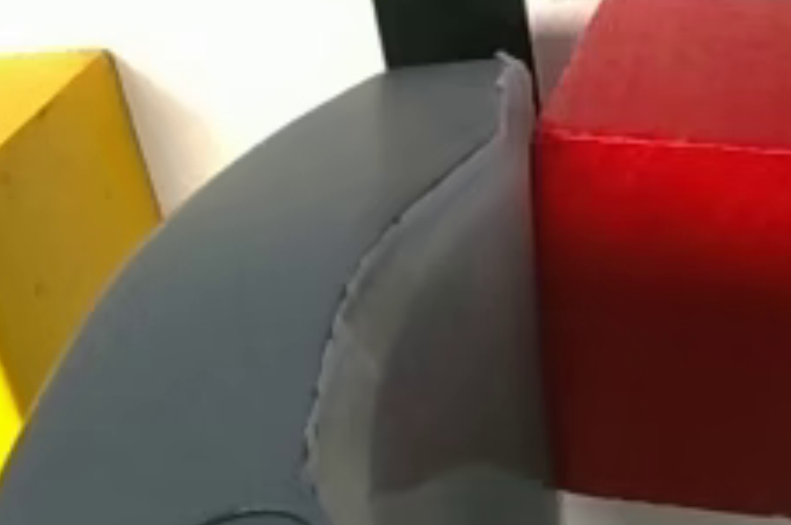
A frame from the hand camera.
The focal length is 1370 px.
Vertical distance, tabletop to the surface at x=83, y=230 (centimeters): 1.8
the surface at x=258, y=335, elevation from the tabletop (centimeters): 7.6
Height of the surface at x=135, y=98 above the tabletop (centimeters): 0.0
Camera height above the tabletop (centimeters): 14.6
